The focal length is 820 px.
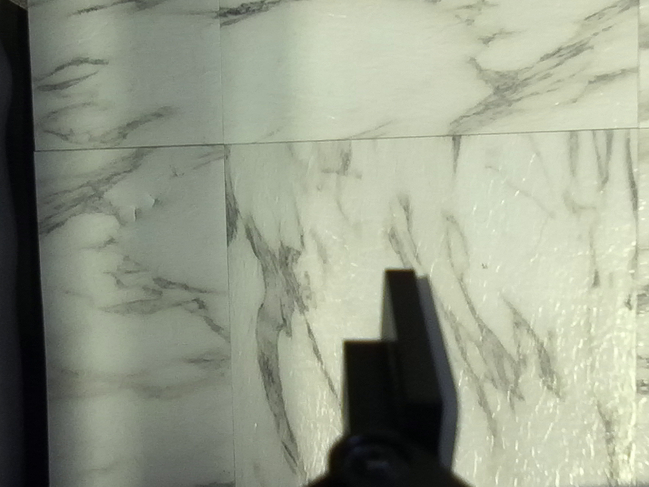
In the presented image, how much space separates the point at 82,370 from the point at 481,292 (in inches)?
12.79

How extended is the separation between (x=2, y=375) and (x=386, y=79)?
0.383 m

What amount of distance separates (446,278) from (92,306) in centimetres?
28.3

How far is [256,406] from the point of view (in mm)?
643

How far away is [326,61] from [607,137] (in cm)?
21.6

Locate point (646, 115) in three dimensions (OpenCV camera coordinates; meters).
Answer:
(0.232, -0.092, 0.604)

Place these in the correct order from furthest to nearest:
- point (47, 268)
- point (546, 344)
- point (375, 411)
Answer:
point (47, 268), point (546, 344), point (375, 411)

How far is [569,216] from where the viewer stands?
0.611 metres

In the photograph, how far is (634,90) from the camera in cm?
60.5

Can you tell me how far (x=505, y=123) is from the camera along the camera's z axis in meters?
0.617

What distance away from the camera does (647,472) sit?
605 millimetres

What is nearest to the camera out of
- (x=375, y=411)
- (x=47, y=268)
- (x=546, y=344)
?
(x=375, y=411)

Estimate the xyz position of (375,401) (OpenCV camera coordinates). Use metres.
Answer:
(0.007, 0.023, 0.118)

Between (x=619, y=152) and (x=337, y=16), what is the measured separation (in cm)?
23.2

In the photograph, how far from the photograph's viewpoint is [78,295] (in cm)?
66.0

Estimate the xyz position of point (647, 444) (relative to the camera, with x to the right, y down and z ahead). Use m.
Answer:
(0.241, 0.150, 0.604)

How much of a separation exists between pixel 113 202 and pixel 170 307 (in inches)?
3.77

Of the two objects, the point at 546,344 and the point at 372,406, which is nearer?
the point at 372,406

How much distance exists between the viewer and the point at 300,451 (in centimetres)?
63.9

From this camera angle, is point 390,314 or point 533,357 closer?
point 390,314

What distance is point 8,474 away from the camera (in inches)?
25.77

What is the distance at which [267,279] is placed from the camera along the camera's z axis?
2.103ft

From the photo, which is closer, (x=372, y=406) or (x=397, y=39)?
(x=372, y=406)
